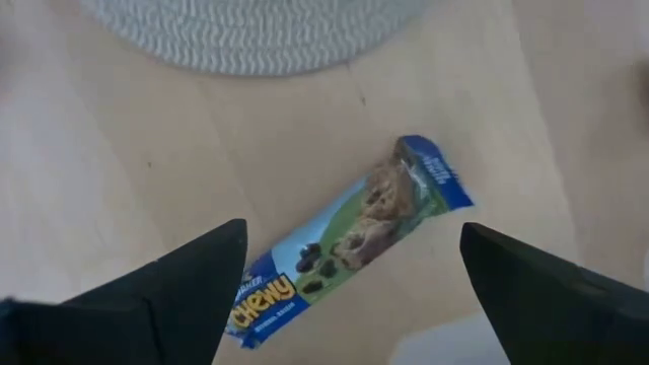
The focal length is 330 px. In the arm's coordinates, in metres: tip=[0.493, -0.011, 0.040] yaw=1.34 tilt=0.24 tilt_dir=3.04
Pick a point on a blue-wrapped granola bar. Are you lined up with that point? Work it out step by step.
Blue-wrapped granola bar: pixel (350, 243)
Where the gripper would land: (350, 216)
Offset right in the image ≈ 0.001 m
Offset up in the image ≈ -0.011 m
Image right, in the arm's axes = (cos(yaw), sin(yaw)) = (cos(1.34), sin(1.34)) = (0.229, 0.973)
Image up, in the arm's axes = (-sin(yaw), cos(yaw)) = (-0.973, 0.229)
Move = offset right · image right + offset up · image up = 0.001 · (0.229, 0.973) + (-0.011) · (-0.973, 0.229) = (0.011, -0.002) m
Target = tip + move = (0.493, -0.011) + (0.011, -0.002) = (0.504, -0.013) m
Length of the move = √(0.011² + (-0.002)²) = 0.011 m
Lined up (within 0.02 m)? 0.011 < 0.02, so yes
